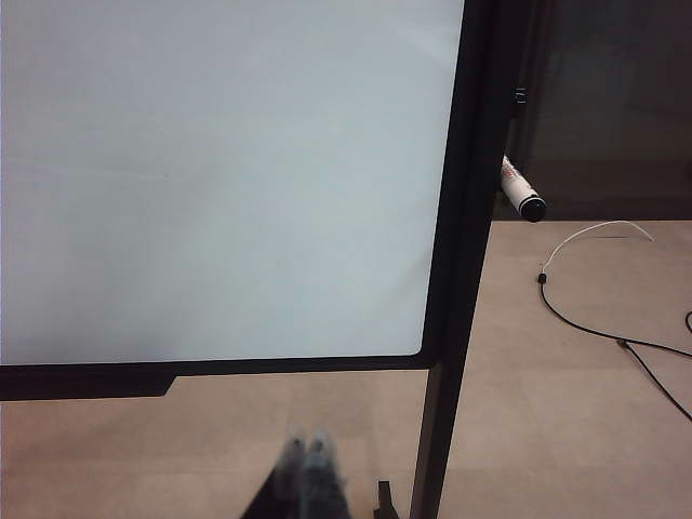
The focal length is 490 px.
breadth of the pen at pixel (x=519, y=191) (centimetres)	1.6
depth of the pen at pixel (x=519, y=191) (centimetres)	31.4
